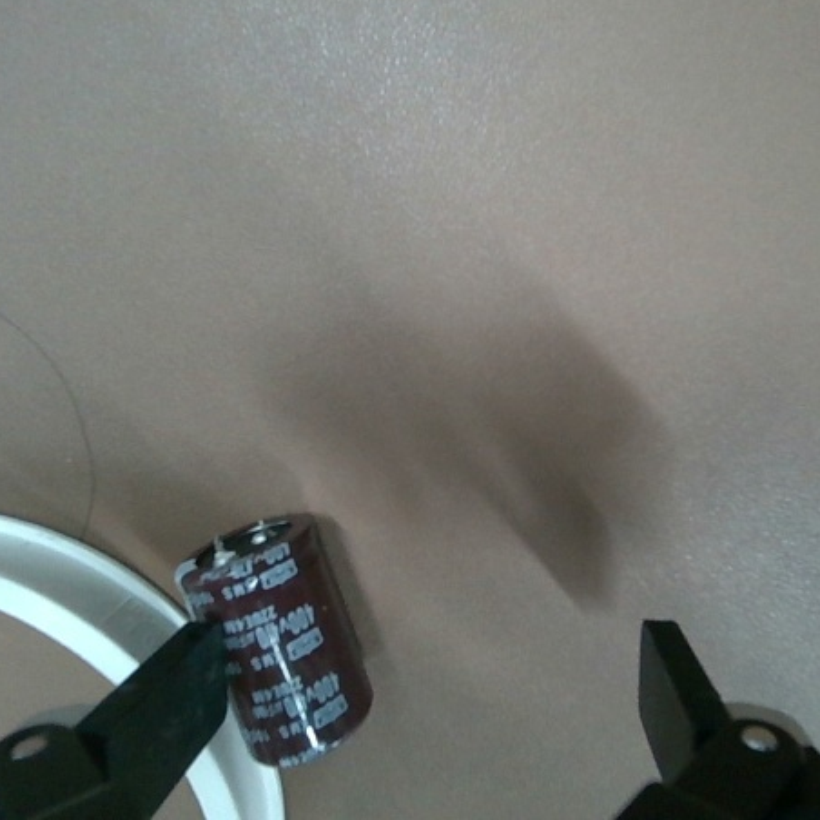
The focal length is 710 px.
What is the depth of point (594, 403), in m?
0.16
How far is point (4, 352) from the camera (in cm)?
16.3
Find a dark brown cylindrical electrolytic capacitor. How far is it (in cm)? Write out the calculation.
Location: (260, 579)
Edges: (229, 664), (347, 613)
Apparent span = √((347 − 229)² + (664 − 613)²) = 129 px
True span ≈ 2.6 cm
Depth = focal length × true span / apparent span = 710 × 2.6 / 129 = 14.3 cm
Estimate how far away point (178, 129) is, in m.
0.15
